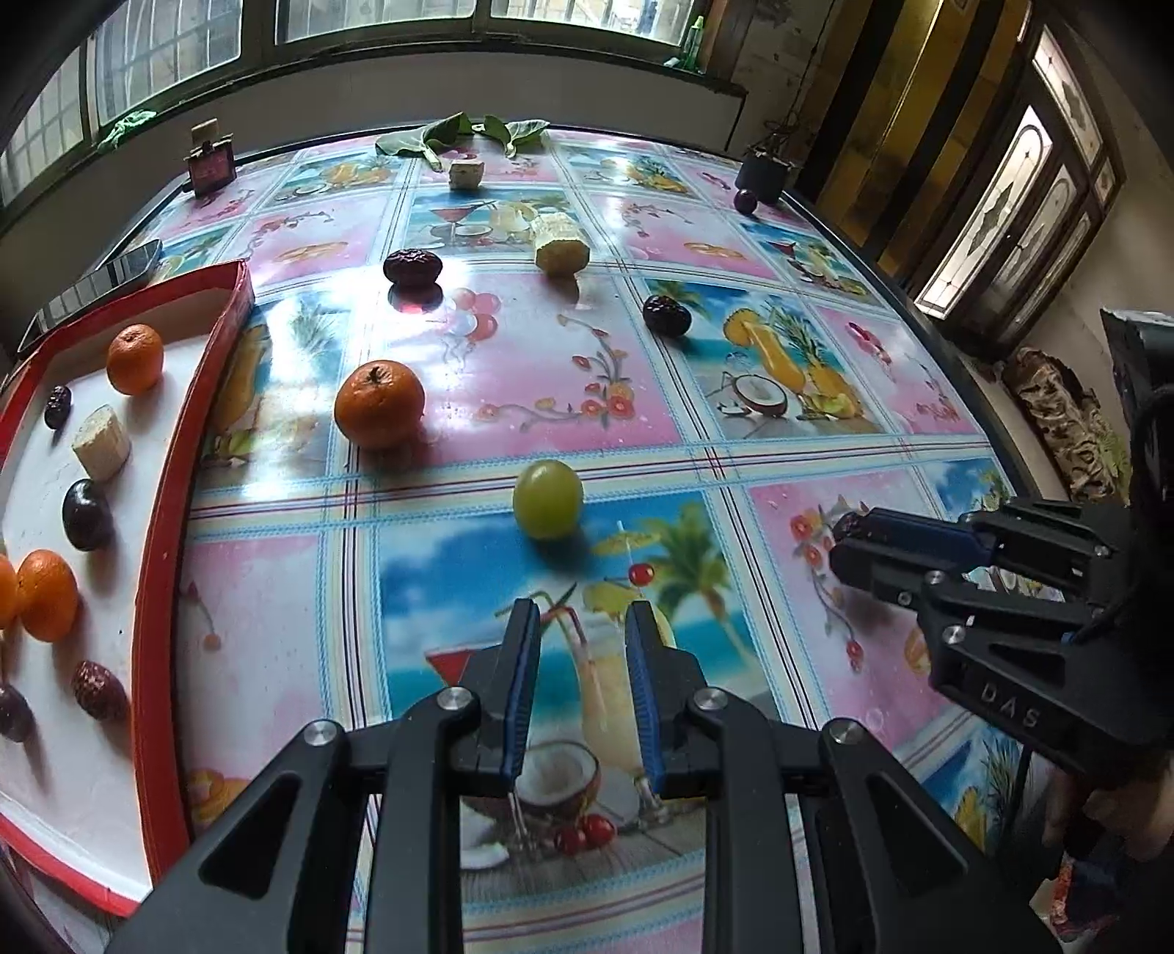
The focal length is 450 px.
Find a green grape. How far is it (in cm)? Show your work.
Location: (549, 498)
Edges: (542, 544), (552, 459)
Size in pixels = sqrt((552 - 542)**2 + (544 - 459)**2) = 86 px
Physical size ~ 2.7 cm
Distance from the camera = focal length * physical size / size in pixels = 450 * 2.7 / 86 = 14.1 cm
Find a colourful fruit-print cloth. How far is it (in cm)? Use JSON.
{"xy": [734, 470], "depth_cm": 18.5}
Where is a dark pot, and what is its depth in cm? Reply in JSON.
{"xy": [762, 172], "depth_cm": 38.9}
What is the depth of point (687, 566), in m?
0.157
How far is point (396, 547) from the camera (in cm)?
14.1
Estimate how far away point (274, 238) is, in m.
0.229
